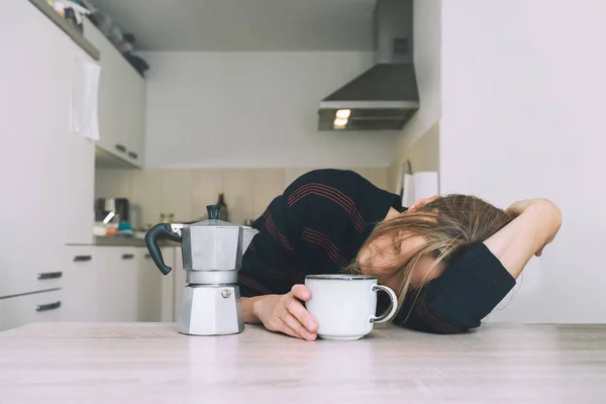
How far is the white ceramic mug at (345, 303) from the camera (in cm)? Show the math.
Opposite edges: (305, 306), (397, 306)
Actual size ~ 12.1 cm
Size in pixels = 397 - 305 = 92 px
Focal length ~ 600 px
Depth = focal length * actual size / size in pixels = 600 * 12.1 / 92 = 78.9 cm
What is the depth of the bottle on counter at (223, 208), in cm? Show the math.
Opposite edges: (219, 193), (225, 221)
Actual size ~ 17.6 cm
Size in pixels = sqrt((225 - 219)**2 + (221 - 193)**2) = 29 px
Depth = focal length * actual size / size in pixels = 600 * 17.6 / 29 = 364.1 cm
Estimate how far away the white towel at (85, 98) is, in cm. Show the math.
Opposite edges: (86, 57), (85, 138)
Actual size ~ 33.9 cm
Size in pixels = sqrt((86 - 85)**2 + (138 - 57)**2) = 81 px
Depth = focal length * actual size / size in pixels = 600 * 33.9 / 81 = 251.1 cm
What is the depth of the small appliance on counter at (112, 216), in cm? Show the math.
Opposite edges: (93, 227), (132, 227)
Actual size ~ 21.6 cm
Size in pixels = 132 - 93 = 39 px
Depth = focal length * actual size / size in pixels = 600 * 21.6 / 39 = 332.3 cm
